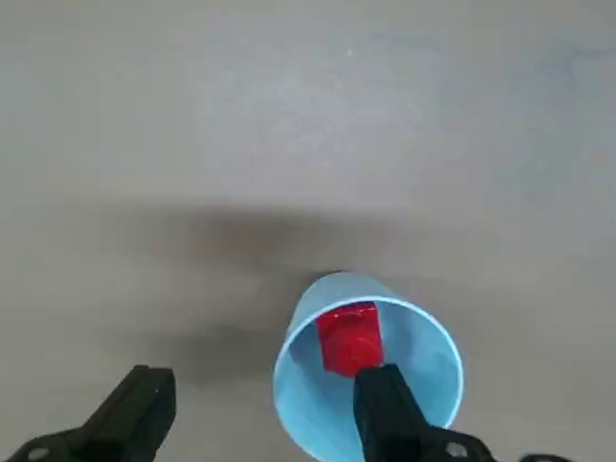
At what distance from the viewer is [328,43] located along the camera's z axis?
227 mm

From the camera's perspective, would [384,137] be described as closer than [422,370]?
No

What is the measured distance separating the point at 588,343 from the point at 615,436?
0.068m

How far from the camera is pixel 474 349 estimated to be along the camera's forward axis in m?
0.257

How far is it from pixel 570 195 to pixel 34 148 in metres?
0.301

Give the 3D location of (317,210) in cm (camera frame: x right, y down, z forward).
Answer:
(0.5, -1.1, 23.9)

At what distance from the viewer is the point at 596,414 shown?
26.7 cm

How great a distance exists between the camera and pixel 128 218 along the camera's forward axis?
0.768ft

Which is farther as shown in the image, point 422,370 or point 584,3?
point 584,3

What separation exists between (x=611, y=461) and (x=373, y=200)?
23.1cm

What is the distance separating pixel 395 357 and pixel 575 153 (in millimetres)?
153

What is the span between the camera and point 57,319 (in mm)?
240

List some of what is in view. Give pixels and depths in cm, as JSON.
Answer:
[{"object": "red block", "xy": [349, 337], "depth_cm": 19.9}, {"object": "blue IKEA cup", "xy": [319, 412], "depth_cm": 19.8}]

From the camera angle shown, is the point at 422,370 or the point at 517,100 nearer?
the point at 422,370

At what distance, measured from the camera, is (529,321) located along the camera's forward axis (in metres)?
0.256

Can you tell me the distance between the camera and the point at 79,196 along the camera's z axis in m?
0.231

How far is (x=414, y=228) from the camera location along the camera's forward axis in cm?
24.4

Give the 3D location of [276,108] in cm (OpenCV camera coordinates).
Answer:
(-1.7, -6.6, 23.0)
